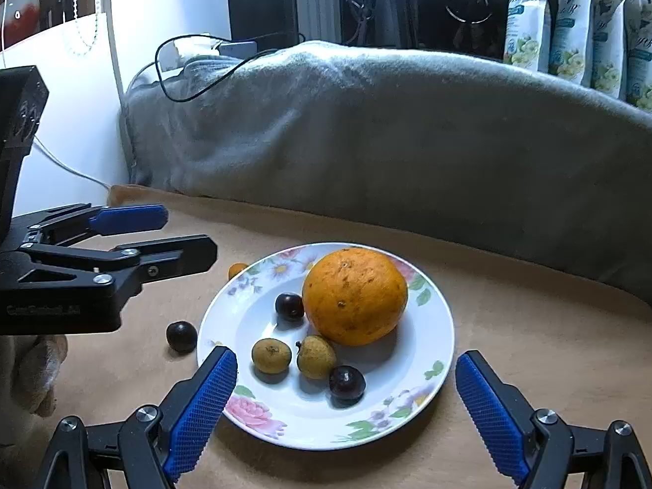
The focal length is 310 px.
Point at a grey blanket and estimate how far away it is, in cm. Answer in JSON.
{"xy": [483, 154], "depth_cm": 21.8}
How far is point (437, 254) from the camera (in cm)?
27.7
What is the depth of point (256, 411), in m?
0.161
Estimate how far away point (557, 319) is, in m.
0.213
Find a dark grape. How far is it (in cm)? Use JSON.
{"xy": [346, 382], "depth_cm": 17.7}
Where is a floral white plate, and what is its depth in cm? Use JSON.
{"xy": [291, 409], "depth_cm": 17.4}
